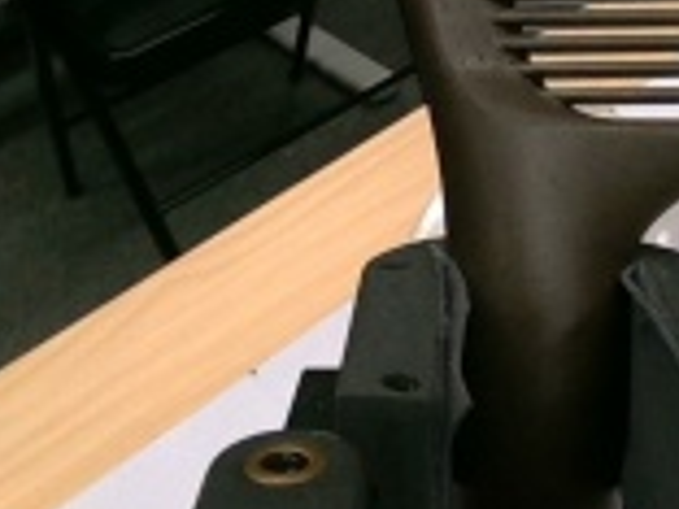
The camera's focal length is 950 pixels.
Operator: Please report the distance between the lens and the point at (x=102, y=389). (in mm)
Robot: 393
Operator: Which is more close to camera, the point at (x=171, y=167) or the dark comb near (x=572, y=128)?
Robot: dark comb near (x=572, y=128)
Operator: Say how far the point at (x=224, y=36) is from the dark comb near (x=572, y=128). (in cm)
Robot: 104.6
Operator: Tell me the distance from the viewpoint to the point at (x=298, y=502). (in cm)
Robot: 6.9
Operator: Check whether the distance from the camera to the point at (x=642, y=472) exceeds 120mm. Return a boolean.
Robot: False
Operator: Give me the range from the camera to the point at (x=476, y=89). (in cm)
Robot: 9.9
